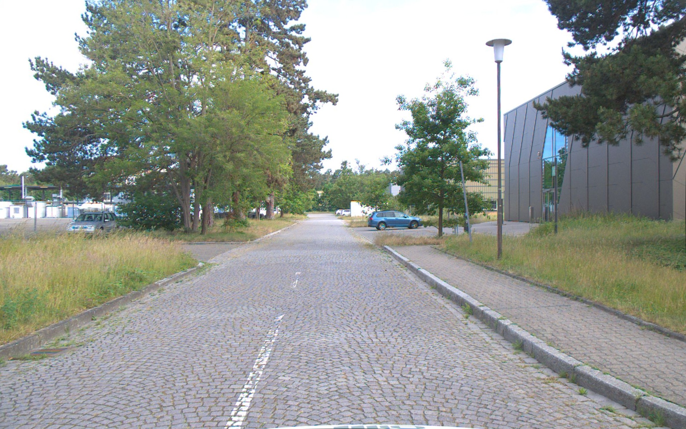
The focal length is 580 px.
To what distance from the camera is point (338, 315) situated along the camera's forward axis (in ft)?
27.7

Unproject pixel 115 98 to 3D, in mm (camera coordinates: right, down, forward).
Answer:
(-11804, -5434, 29162)

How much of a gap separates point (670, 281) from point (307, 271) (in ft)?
28.1

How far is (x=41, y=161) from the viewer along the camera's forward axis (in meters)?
35.3

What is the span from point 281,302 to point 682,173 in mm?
26411

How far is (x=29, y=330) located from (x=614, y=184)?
3412 cm

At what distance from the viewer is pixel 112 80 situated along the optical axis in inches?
1033

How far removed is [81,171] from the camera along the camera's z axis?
35.1 meters

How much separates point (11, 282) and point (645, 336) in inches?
370

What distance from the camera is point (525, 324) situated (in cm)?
754

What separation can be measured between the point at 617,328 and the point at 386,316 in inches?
122

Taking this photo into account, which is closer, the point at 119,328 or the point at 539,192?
the point at 119,328

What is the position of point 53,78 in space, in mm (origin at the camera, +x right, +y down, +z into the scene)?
(-18364, -7852, 35888)

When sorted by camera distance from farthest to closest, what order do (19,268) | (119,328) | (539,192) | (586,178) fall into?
1. (539,192)
2. (586,178)
3. (19,268)
4. (119,328)

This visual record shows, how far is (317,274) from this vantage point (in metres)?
14.1

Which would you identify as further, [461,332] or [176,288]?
[176,288]

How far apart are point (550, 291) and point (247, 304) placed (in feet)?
17.2

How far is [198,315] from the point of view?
874cm

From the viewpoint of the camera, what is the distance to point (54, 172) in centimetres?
3352

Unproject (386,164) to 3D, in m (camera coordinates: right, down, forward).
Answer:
(1.73, -2.04, 26.37)

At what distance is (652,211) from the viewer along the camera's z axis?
30.6 m

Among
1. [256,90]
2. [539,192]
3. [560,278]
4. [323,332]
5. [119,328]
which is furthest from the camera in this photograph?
[539,192]
